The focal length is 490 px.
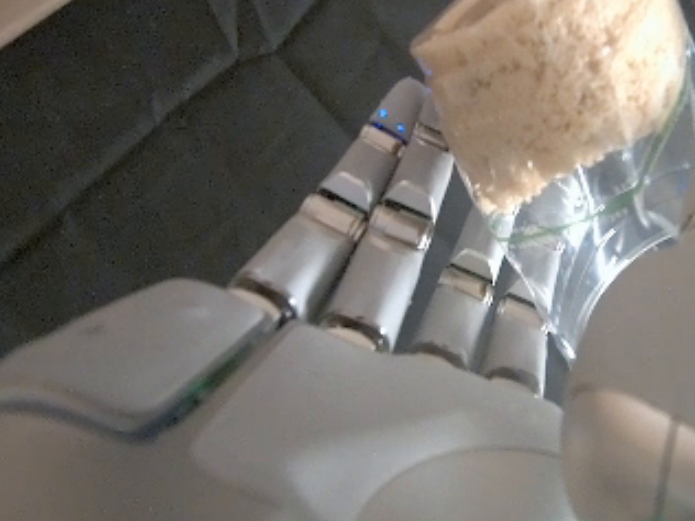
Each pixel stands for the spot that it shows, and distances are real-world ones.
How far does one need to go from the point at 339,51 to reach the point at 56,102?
24.0 cm

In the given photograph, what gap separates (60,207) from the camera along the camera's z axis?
521 millimetres

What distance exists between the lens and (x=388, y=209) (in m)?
0.116

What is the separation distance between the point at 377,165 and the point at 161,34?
439 millimetres

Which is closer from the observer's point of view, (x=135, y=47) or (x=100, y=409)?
(x=100, y=409)

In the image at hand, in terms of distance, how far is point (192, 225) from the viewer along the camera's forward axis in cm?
52.4

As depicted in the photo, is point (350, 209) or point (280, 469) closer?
point (280, 469)

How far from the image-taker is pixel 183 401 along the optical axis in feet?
0.230

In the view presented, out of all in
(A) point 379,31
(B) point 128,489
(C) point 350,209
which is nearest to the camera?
(B) point 128,489

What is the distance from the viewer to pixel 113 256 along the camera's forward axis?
529 mm

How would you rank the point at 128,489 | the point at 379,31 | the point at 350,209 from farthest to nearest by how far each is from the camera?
the point at 379,31 > the point at 350,209 > the point at 128,489

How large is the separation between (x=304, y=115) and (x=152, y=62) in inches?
5.14

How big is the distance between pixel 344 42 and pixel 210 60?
0.120 m

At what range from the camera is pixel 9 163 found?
0.514 metres

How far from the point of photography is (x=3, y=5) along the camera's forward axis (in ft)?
1.404

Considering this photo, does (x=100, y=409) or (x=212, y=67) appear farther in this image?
(x=212, y=67)

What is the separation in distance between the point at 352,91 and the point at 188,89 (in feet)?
0.475

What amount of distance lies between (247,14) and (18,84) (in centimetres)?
19.0

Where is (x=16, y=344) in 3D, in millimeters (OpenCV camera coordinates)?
(-276, 67, 542)

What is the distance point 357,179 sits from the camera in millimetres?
118

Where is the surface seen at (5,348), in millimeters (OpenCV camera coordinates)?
(-284, 70, 542)

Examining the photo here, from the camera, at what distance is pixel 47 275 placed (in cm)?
53.2

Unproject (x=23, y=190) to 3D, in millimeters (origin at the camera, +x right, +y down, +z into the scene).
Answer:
(-262, -58, 519)
